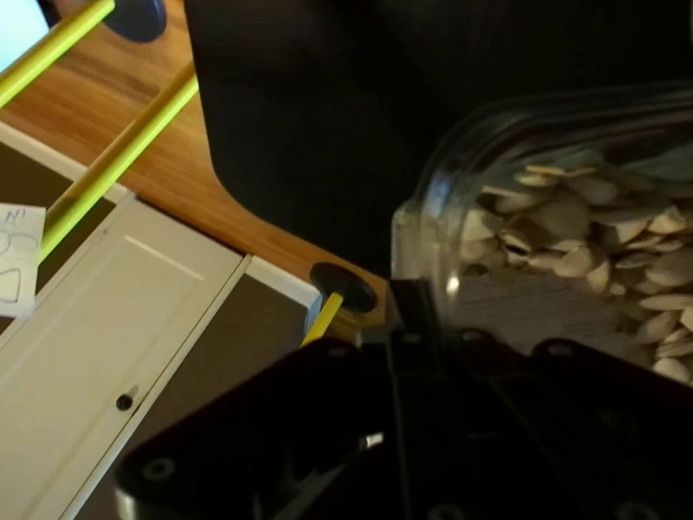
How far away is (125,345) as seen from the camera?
4.099m

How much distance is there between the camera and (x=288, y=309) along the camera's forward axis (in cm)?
451.3

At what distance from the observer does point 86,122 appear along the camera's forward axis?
12.165ft

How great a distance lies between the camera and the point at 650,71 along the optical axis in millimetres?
345

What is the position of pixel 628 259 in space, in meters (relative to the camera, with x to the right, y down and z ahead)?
(0.099, 0.000, 0.193)

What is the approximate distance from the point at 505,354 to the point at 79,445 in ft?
13.987

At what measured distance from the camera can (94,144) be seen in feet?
12.994

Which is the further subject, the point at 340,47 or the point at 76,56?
the point at 76,56

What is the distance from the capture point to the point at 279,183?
65.9 cm

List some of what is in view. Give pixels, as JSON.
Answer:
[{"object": "clear hinged container", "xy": [435, 224]}]

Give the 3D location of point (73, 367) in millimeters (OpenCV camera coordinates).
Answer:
(-2100, 824, 3939)

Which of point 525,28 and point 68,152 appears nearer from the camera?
point 525,28

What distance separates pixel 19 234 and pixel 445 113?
4.201ft

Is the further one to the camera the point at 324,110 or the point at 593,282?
the point at 324,110

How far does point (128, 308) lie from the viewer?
167.81 inches

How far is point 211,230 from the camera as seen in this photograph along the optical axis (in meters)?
4.552

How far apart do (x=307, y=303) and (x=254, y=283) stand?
0.495 m

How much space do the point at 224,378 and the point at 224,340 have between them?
312 mm
